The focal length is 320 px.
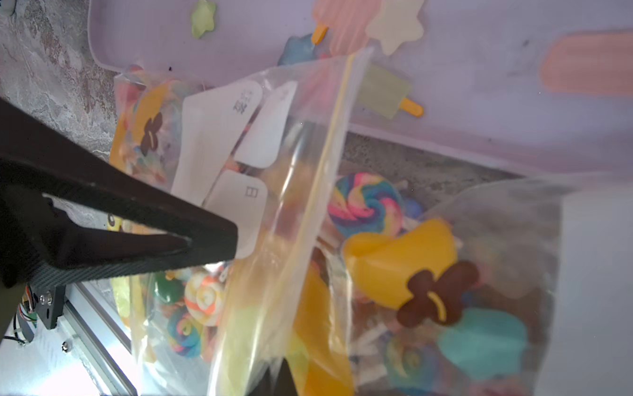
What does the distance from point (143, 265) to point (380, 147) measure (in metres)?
0.101

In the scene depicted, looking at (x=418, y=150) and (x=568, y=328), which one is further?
(x=418, y=150)

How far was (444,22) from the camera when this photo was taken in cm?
12.5

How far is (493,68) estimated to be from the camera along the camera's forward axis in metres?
0.119

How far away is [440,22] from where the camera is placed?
0.125 meters

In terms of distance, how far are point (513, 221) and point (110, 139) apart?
27.3 cm

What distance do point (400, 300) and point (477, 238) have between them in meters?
0.023

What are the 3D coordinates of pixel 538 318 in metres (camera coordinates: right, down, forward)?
(0.047, 0.025, 0.078)

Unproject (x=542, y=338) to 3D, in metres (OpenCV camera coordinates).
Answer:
(0.048, 0.028, 0.078)

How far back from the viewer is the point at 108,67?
0.224 meters

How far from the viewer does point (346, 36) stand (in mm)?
139

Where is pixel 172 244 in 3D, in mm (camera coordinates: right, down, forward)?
(-46, 14, 96)

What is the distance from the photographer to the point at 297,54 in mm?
152

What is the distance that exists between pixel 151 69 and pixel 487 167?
0.686 feet

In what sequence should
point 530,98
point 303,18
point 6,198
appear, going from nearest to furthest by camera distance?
point 6,198 → point 530,98 → point 303,18

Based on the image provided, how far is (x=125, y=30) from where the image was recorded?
22.2cm

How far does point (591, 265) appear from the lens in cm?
7.4

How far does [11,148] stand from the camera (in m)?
0.064

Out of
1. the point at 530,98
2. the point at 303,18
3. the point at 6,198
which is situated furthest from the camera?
the point at 303,18

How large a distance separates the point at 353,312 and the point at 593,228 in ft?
0.190

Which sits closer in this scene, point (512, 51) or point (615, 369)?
point (615, 369)

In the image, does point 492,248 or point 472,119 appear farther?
point 472,119

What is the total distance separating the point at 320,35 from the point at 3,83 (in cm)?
49.1
